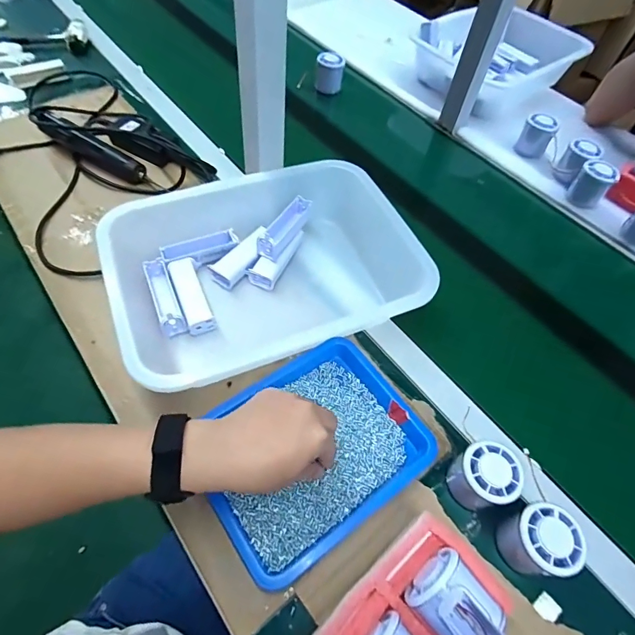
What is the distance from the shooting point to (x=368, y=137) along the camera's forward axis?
3.455ft

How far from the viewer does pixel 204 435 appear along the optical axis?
0.323 m

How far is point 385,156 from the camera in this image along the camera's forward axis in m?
1.064

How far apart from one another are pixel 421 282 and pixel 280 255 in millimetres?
187

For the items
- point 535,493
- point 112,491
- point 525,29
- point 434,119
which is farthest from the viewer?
point 525,29

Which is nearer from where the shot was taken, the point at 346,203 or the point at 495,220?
the point at 346,203

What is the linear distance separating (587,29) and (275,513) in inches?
78.45

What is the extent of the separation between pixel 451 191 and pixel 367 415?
0.779 m

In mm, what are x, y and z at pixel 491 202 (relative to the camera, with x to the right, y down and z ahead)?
(425, -282, 998)

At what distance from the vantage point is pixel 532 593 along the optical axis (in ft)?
1.252

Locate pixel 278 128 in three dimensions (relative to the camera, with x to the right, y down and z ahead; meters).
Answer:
(-0.050, -0.241, 0.521)

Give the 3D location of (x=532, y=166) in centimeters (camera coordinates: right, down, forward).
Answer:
(39.6, -27.9, 75.2)

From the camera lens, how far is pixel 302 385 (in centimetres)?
47.3

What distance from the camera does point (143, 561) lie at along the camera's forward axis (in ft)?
1.691

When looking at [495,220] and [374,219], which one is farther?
[495,220]

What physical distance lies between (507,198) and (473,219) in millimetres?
92

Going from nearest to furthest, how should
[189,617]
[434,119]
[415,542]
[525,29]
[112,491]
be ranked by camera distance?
[112,491]
[415,542]
[189,617]
[434,119]
[525,29]

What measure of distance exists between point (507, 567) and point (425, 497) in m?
0.095

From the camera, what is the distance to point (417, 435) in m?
0.435

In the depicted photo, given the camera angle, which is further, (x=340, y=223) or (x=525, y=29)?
(x=525, y=29)

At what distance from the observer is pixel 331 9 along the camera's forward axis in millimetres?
1139

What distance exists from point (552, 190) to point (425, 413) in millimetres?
526

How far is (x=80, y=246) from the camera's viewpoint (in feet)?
1.912
